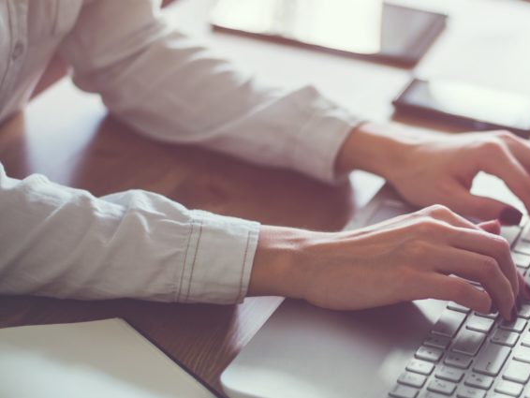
the black smartphone z distance from camera - 1236 millimeters.
the shirt cuff near (322, 137)/the spot at (230, 39) closer to camera - The shirt cuff near (322, 137).
the spot at (143, 166) observed depth - 1153 millimeters.
depth to the spot at (182, 172) - 1148 millimeters.
the spot at (103, 282) camera range - 972 millimeters.
